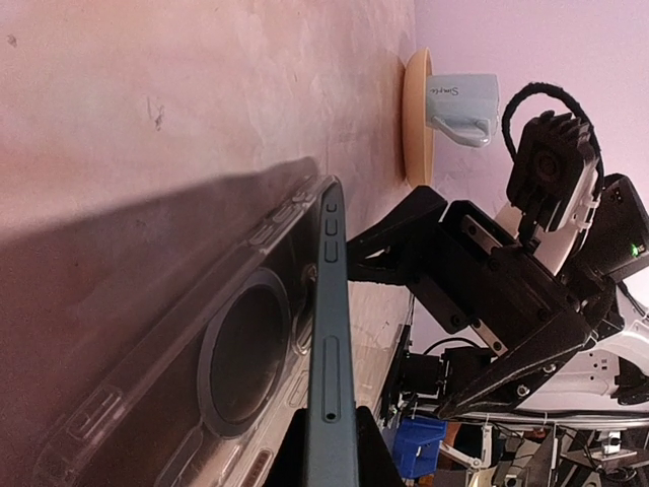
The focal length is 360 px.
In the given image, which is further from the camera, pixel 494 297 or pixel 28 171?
pixel 494 297

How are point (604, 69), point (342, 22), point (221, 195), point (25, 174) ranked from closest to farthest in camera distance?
point (25, 174)
point (221, 195)
point (342, 22)
point (604, 69)

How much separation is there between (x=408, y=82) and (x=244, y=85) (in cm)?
30.8

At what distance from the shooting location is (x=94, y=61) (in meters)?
0.05

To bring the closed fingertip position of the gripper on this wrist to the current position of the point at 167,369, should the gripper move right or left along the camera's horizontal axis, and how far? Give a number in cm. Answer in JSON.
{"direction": "left", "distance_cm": 3.9}

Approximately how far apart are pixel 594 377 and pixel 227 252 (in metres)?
0.51

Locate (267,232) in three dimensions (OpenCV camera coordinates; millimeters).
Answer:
(-19, -4, 117)

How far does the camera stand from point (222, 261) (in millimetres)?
96

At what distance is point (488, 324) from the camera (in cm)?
18.7

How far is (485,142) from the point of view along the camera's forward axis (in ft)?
1.29

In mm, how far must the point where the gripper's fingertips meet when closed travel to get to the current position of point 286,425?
61

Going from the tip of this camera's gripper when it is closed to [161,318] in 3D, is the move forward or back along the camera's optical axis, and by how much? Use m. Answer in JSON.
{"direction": "back", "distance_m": 0.020}

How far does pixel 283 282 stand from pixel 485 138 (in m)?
0.36

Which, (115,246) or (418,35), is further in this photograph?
(418,35)

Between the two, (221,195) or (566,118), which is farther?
(566,118)

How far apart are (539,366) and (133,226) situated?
16.2 centimetres

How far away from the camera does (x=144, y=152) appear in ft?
0.21

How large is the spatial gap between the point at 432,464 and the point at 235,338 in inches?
35.44

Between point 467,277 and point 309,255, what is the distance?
0.10 meters

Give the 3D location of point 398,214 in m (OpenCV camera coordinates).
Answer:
(0.039, -0.016, 0.191)

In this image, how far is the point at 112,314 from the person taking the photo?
0.06 m

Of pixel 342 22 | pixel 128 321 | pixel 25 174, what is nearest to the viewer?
pixel 25 174

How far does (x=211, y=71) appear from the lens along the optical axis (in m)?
0.08

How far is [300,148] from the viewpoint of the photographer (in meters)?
0.14

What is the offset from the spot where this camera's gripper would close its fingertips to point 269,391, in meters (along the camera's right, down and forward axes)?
(-0.023, 0.005, 0.033)

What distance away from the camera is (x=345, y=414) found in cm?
7.2

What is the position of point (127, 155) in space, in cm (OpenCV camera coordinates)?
(-3.9, -1.7, 6.1)
